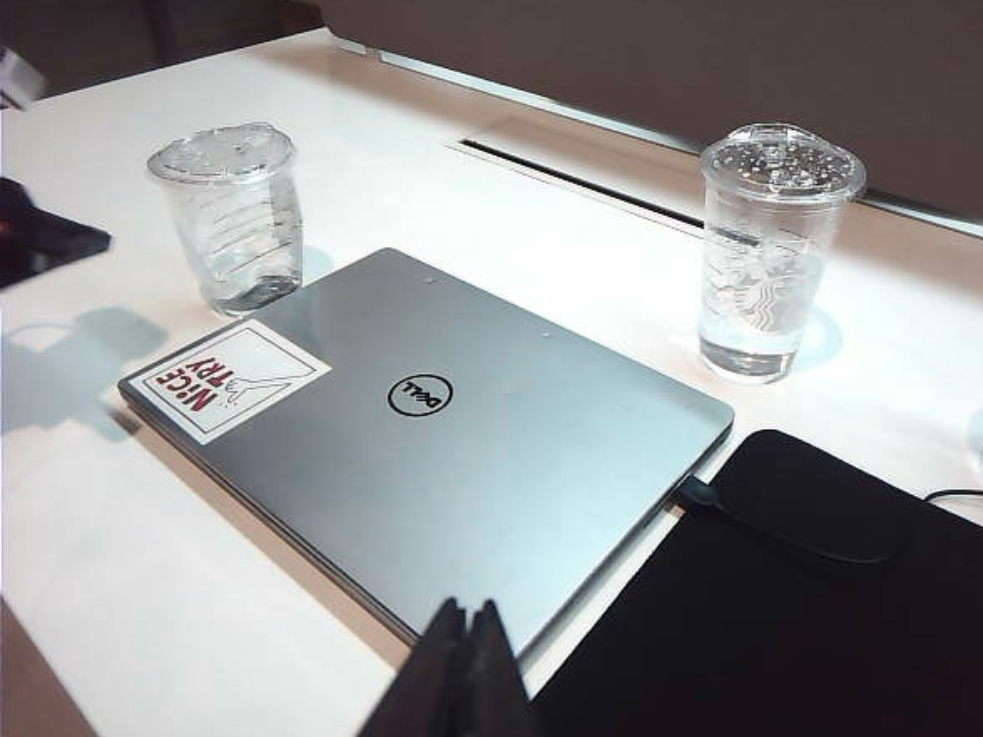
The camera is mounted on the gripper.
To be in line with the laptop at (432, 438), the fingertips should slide 6 cm to the left.
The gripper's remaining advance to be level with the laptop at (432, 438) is 28 cm.
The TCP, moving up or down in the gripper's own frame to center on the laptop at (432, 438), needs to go 20 cm down.
